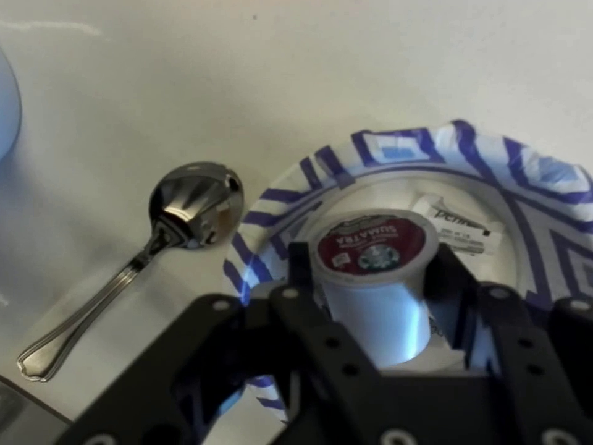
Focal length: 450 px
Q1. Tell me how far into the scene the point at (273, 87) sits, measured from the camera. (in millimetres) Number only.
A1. 178

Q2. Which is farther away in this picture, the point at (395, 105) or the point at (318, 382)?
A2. point at (395, 105)

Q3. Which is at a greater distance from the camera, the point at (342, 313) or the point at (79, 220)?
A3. point at (79, 220)

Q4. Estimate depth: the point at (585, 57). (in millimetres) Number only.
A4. 169

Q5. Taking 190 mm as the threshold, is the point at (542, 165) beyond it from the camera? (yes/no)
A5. no

